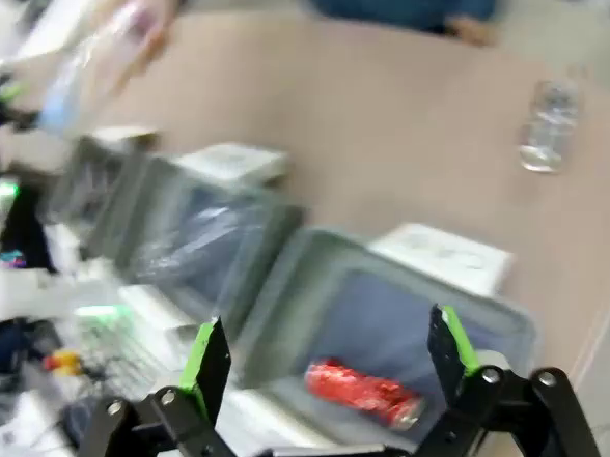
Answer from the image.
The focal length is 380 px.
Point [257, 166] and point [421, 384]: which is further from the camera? point [257, 166]
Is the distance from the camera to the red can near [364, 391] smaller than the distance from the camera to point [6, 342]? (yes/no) yes
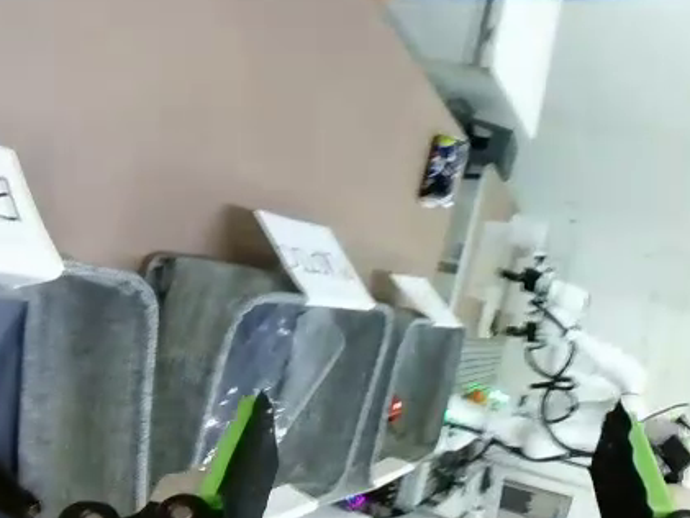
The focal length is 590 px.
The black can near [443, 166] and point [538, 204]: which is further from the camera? point [538, 204]
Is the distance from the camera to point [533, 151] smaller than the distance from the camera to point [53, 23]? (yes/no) no
